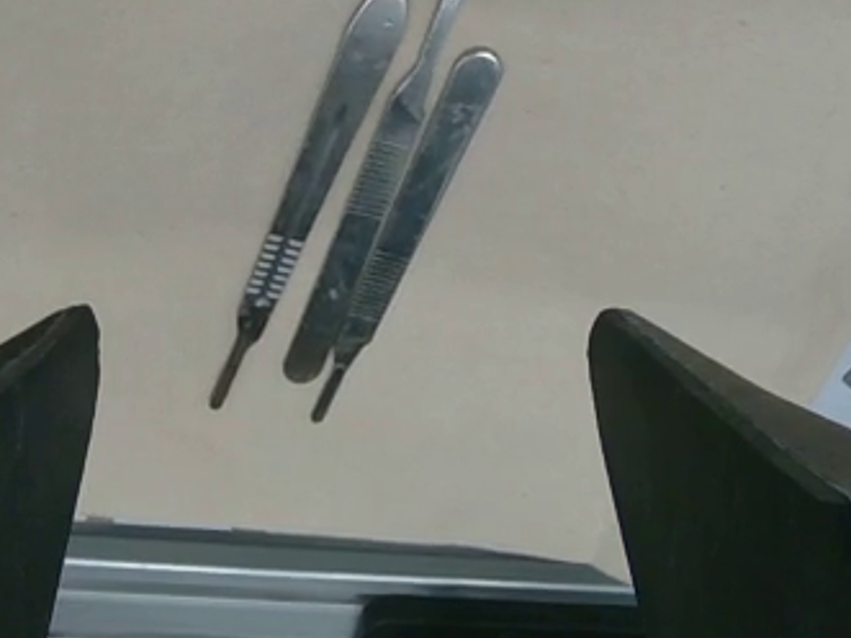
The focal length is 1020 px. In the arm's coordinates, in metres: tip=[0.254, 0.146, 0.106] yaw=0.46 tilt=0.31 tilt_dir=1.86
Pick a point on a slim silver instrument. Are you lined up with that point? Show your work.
Slim silver instrument: at (374, 32)
Spot straight below the gripper: (324, 60)
Offset right in the image ~ 0.011 m
Offset up in the image ~ 0.007 m
Image right, in the arm's axes = (cos(yaw), sin(yaw)) = (cos(0.46), sin(0.46)) = (0.896, 0.444)
Image up, in the arm's axes = (-sin(yaw), cos(yaw)) = (-0.444, 0.896)
Move = offset right * image right + offset up * image up = 0.011 * (0.896, 0.444) + 0.007 * (-0.444, 0.896) = (0.007, 0.011) m
Goal = tip + move = (0.254, 0.146) + (0.007, 0.011) = (0.261, 0.157) m
Length of the move = sqrt(0.007**2 + 0.011**2) = 0.013 m
Lined up (within 0.02 m)? 0.013 < 0.02, so yes
